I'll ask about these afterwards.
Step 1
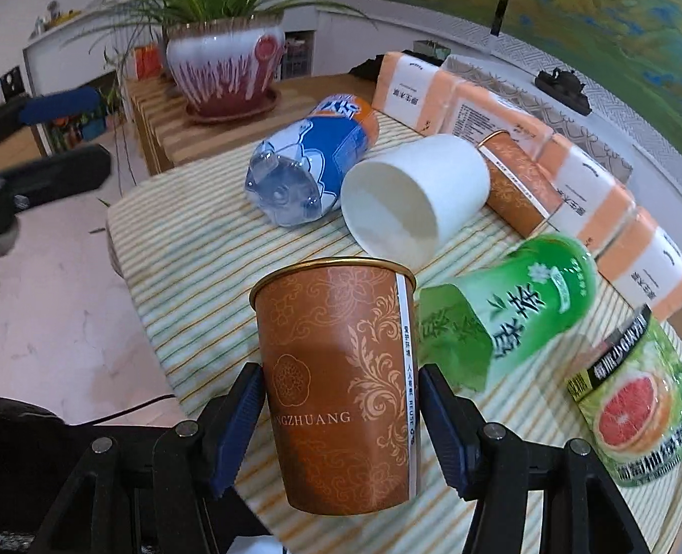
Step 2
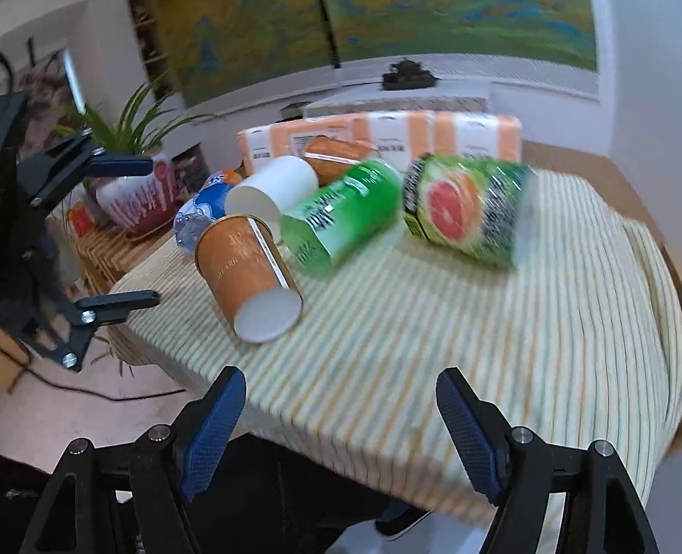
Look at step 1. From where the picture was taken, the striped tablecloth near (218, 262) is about 19.6 cm away.
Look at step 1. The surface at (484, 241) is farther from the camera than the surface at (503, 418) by 8.6 cm.
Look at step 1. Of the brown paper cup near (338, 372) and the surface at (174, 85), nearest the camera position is the brown paper cup near (338, 372).
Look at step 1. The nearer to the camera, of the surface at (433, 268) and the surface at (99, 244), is the surface at (433, 268).
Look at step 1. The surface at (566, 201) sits 24.5 cm from the camera.
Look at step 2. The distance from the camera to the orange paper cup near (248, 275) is 20.2 cm.
